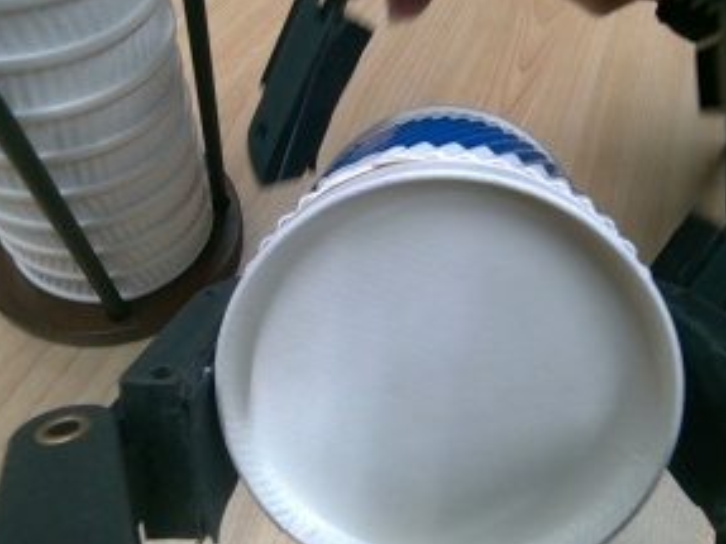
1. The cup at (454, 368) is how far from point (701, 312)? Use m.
0.039 m
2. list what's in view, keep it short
white ribbed stack in a holder, round white cup-like object, dark gripper parts, wood-grain surface
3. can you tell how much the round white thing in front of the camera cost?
No, the photo doesn't show what it cost.
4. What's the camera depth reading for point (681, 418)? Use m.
0.077 m
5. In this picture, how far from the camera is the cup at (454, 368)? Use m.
0.074 m
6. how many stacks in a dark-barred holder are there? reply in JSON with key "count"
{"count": 1}
